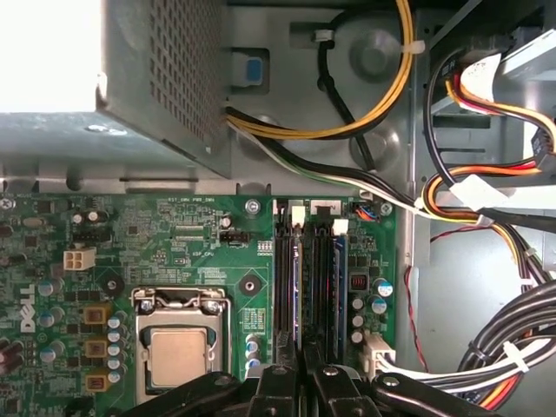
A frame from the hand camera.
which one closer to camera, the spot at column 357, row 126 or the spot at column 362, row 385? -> spot at column 362, row 385
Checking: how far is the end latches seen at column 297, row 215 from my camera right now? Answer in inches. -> 6.7
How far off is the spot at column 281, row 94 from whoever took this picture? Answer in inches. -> 7.7
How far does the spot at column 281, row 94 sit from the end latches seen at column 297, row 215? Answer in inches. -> 2.9
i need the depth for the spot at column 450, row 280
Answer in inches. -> 8.1
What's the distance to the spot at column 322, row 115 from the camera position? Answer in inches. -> 7.8
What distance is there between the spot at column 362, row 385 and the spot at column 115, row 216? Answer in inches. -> 5.9
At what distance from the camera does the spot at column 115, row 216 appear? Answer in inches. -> 7.4
